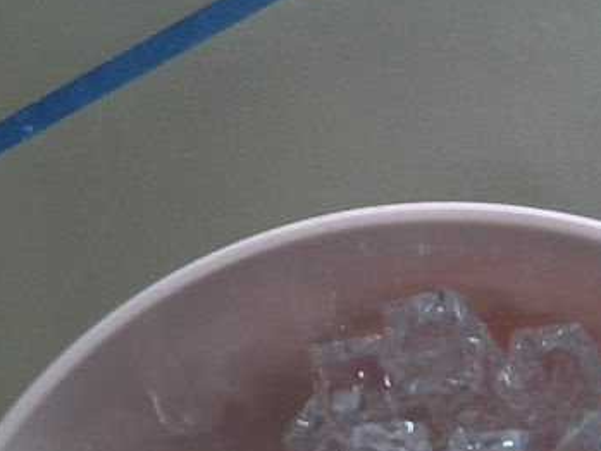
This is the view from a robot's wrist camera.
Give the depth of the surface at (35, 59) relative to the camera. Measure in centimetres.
roughly 27.1 centimetres
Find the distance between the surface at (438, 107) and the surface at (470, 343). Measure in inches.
roughly 3.4 inches
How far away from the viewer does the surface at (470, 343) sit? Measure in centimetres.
roughly 18.1 centimetres
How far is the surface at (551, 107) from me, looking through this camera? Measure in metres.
roughly 0.231 metres
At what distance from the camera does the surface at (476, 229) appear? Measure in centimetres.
roughly 13.8 centimetres
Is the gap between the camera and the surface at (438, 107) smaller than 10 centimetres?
no
